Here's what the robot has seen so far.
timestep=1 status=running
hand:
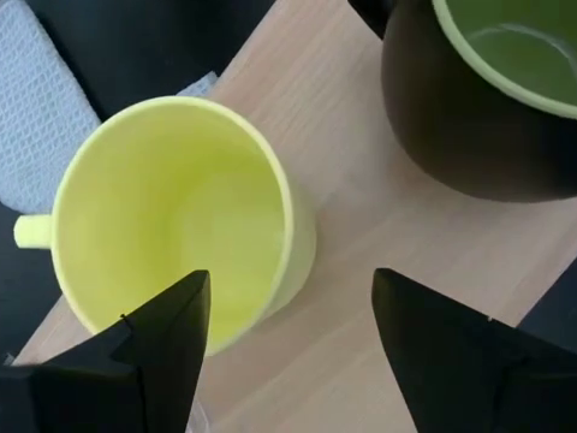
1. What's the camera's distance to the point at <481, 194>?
152mm
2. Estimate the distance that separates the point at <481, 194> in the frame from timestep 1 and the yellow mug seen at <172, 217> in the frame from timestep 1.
138mm
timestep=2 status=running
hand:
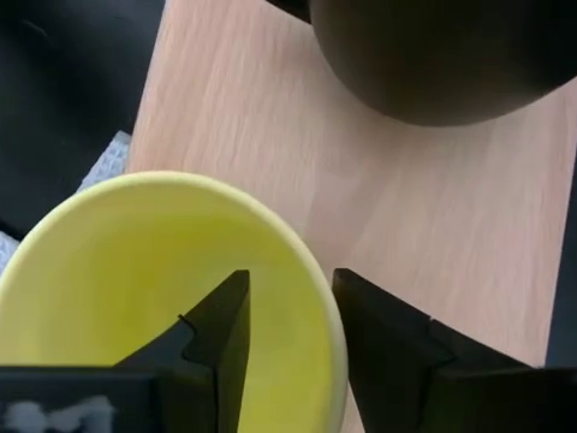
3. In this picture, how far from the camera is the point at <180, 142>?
188mm
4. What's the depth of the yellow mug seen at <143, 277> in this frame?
129mm
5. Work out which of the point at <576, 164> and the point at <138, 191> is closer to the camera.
The point at <138, 191>
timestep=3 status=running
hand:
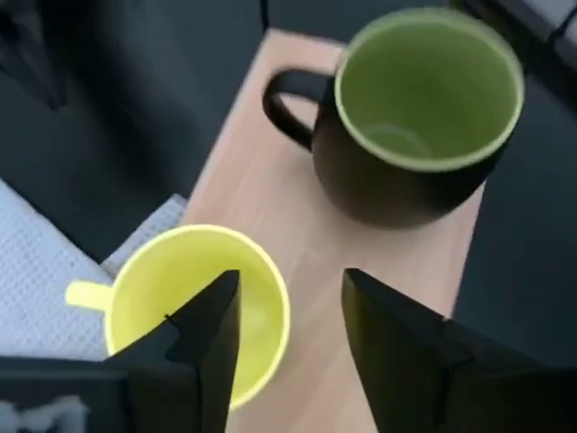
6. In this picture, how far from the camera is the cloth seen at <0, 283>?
298mm
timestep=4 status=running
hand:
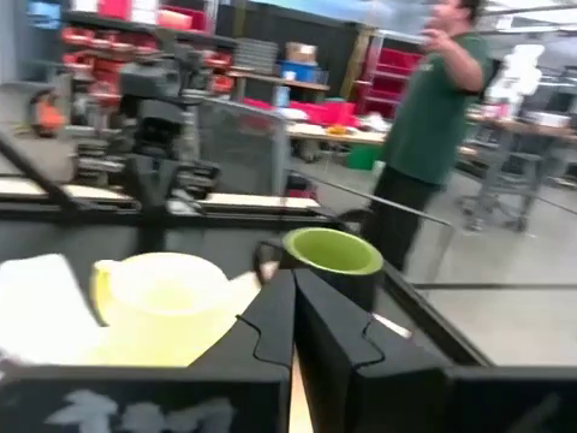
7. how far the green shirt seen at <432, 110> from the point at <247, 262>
1236mm
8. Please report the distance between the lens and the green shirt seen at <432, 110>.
1559mm
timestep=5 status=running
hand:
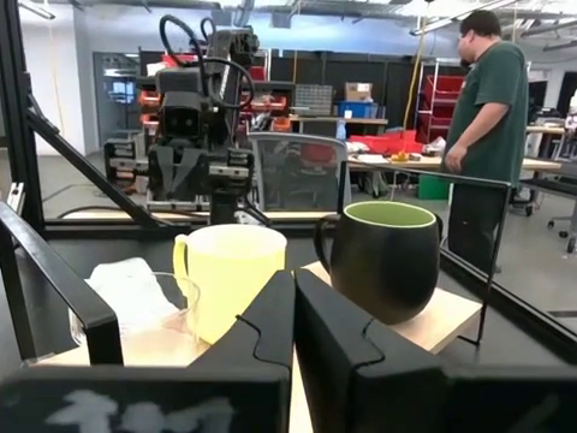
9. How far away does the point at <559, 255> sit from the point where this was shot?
2967mm
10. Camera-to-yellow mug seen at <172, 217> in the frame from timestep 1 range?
195mm
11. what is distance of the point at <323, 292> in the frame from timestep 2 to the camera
83mm
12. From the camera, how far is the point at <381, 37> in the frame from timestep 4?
4071mm
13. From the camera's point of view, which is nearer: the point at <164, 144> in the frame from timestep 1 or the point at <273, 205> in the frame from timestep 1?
The point at <164, 144> in the frame from timestep 1
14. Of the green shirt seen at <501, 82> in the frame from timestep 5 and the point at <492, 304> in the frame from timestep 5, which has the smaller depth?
The point at <492, 304> in the frame from timestep 5
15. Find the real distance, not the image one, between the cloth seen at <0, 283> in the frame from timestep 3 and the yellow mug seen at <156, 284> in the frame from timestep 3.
195mm
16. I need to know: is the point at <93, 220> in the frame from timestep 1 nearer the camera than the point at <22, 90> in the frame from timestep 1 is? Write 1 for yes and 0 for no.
1
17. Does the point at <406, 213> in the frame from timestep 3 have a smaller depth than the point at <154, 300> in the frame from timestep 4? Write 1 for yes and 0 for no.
1
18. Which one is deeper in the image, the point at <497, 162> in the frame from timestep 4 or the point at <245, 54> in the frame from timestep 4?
The point at <245, 54> in the frame from timestep 4
